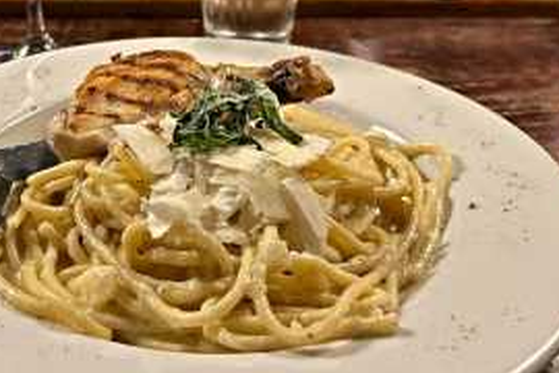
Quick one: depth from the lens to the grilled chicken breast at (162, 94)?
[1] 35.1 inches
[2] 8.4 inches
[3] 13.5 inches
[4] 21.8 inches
[4] 21.8 inches
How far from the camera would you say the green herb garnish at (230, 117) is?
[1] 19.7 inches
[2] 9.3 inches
[1] 19.7 inches
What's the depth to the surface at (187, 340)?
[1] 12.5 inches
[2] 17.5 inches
[2] 17.5 inches
